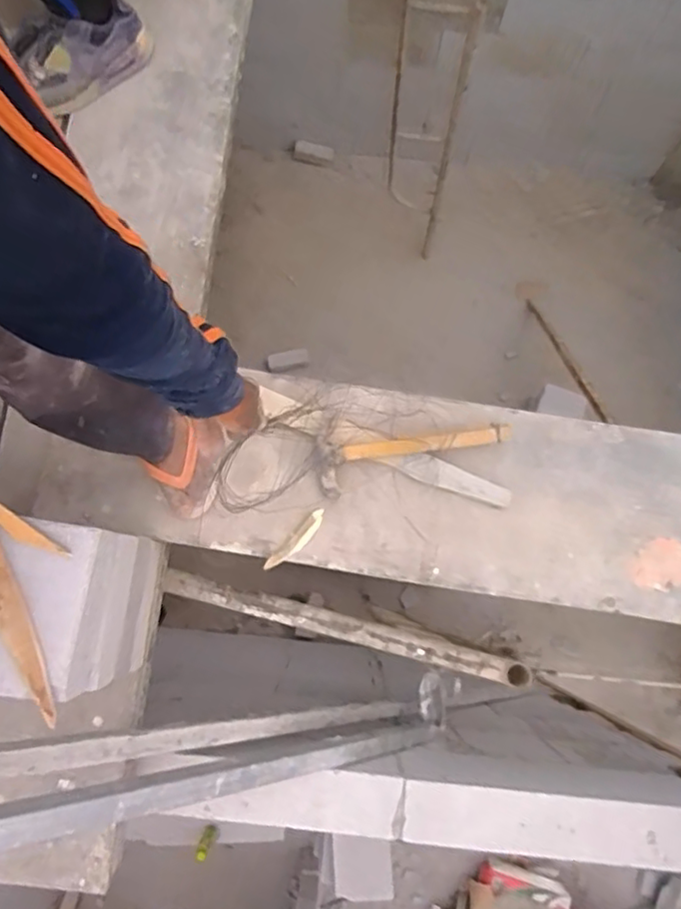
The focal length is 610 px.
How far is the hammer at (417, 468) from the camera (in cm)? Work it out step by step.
Edges: (316, 441), (506, 437)
Real size across the line of sight ≈ 29.1 cm
Size in pixels = sqrt((506 - 316)^2 + (441 - 437)^2) = 190 px
Depth = focal length * real size / size in pixels = 610 * 29.1 / 190 = 93.4 cm
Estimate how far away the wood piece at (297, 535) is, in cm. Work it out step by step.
Edges: (324, 509), (264, 570)
Real size across the line of sight ≈ 13.3 cm
Size in pixels = sqrt((324 - 264)^2 + (570 - 509)^2) = 86 px
Depth = focal length * real size / size in pixels = 610 * 13.3 / 86 = 94.3 cm
